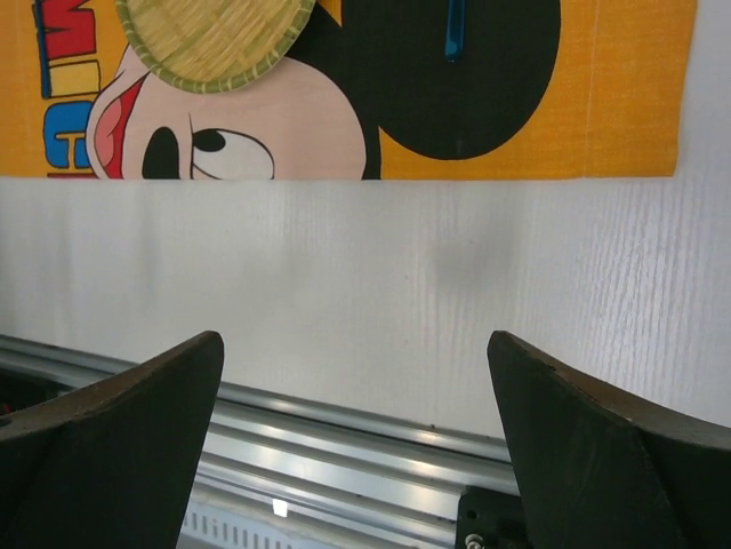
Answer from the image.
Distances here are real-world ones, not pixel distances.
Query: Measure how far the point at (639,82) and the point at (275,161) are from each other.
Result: around 23.3 cm
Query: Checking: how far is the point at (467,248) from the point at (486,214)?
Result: around 2.5 cm
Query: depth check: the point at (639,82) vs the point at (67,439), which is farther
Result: the point at (639,82)
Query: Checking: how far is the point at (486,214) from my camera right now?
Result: around 28.3 cm
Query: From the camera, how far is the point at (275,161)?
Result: around 32.8 cm
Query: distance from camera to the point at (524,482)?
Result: around 11.9 cm
